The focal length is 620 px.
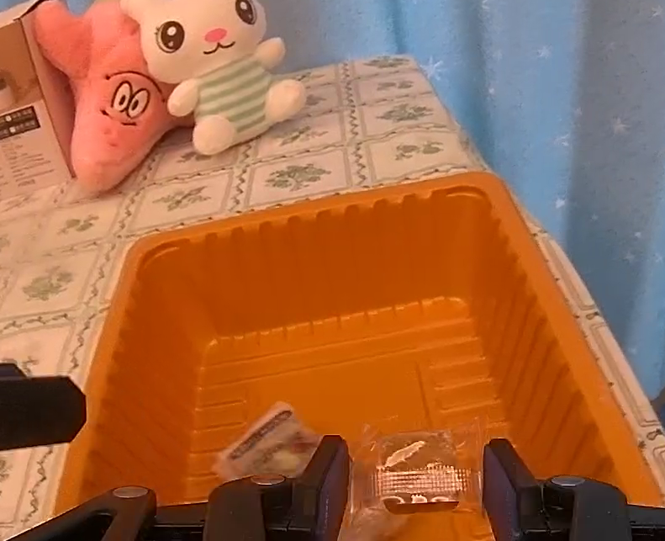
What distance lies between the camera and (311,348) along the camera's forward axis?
1.158 feet

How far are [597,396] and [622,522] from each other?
0.14m

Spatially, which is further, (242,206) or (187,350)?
(242,206)

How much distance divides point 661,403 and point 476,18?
2.660 feet

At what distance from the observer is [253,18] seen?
0.56m

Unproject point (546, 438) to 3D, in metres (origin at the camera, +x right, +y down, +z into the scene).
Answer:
(0.086, 0.069, 0.241)

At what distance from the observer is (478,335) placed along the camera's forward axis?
334mm

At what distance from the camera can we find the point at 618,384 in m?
0.29

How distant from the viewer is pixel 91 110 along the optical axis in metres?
0.57

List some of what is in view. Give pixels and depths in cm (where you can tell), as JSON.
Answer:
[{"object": "pink plush star", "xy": [115, 100], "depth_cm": 57.9}, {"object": "orange plastic tray", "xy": [283, 310], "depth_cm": 36.8}, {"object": "white plush bunny", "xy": [216, 58], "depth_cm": 54.3}, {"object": "clear wrapped snack", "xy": [418, 472]}, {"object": "printed snack packet", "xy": [268, 445], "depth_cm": 27.5}]

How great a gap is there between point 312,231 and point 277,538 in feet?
0.89

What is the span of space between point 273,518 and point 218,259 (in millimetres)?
275

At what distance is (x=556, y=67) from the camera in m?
0.76

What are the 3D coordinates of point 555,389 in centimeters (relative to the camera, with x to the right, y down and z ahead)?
(8.7, 4.7, 23.5)

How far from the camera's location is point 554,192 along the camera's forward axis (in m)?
0.87

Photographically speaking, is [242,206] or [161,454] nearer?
[161,454]

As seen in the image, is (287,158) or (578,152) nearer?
(287,158)

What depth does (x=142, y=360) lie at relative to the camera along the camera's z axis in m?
0.31
